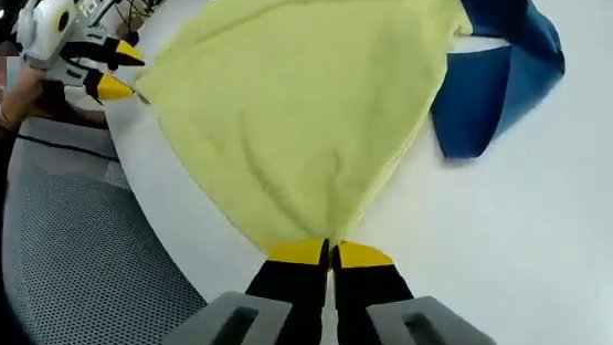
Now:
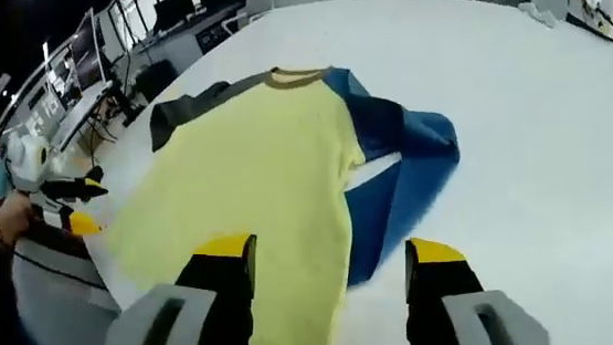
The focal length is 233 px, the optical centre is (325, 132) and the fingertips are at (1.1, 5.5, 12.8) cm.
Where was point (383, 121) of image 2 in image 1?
[500, 0]
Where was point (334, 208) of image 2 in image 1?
[433, 64]
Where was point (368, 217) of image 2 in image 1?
[477, 87]
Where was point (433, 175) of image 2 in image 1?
[540, 75]
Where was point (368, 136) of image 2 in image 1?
[477, 13]
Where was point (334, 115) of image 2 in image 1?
out of view
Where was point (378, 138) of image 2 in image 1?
[489, 17]
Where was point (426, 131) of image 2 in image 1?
[543, 26]
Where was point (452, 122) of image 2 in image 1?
[558, 34]
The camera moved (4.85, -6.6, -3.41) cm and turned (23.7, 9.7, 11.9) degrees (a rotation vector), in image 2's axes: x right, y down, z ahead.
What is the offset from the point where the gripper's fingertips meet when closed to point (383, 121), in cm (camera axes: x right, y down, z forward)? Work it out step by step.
In image 1: (500, 0)
Lens distortion: too large to triangulate
Depth: about 25.2 cm
Right of the camera: about 6.4 cm
Down from the camera: about -1.3 cm
From the fingertips = (right, down, depth) - fingertips = (6.4, -1.3, 25.2) - (1.1, 5.5, 12.8) = (5.3, -6.8, 12.4) cm
Between the fingers? no
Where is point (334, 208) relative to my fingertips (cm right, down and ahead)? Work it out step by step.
In image 1: (433, 64)
Lens distortion: too large to triangulate
Depth: about 21.2 cm
Right of the camera: about 0.8 cm
Down from the camera: about 7.2 cm
From the fingertips = (right, down, depth) - fingertips = (0.8, 7.2, 21.2) - (1.1, 5.5, 12.8) = (-0.3, 1.7, 8.4) cm
Between the fingers? no
